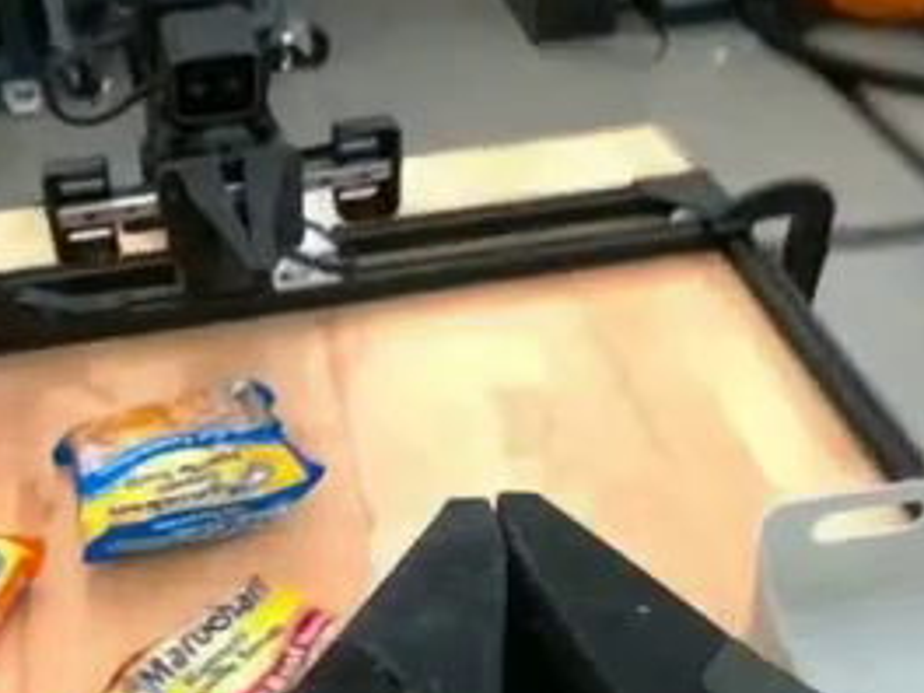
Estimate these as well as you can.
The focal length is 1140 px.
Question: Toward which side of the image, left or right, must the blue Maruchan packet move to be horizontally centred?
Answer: right

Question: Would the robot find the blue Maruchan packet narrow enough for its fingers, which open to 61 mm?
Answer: nope

